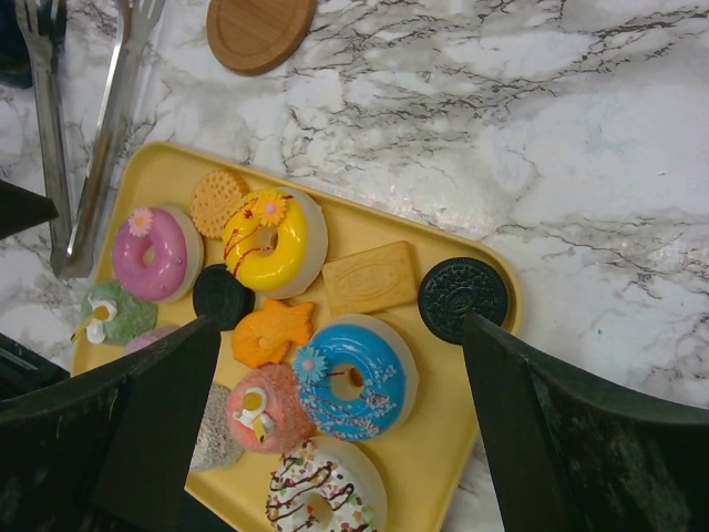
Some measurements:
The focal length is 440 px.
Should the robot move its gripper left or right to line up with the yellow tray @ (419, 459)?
right
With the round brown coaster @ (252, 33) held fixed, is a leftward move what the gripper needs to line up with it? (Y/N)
Y.
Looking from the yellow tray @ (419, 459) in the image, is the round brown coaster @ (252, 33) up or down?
up
